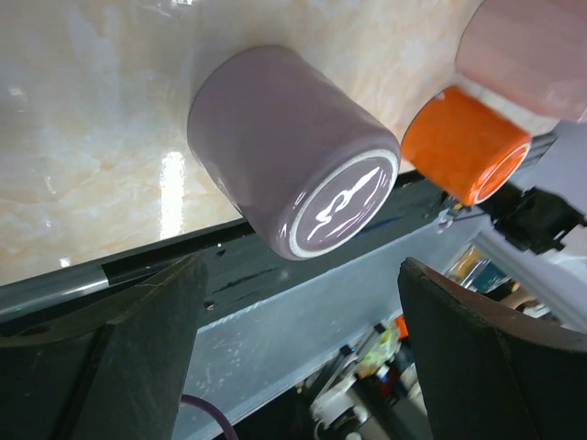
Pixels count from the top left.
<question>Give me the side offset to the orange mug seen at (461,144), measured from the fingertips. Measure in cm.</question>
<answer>14.2 to the right</answer>
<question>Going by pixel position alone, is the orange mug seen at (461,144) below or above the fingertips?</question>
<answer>above</answer>
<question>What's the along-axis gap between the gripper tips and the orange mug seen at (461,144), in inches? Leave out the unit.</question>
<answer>6.9</answer>
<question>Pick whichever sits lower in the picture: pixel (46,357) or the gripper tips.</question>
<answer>pixel (46,357)</answer>
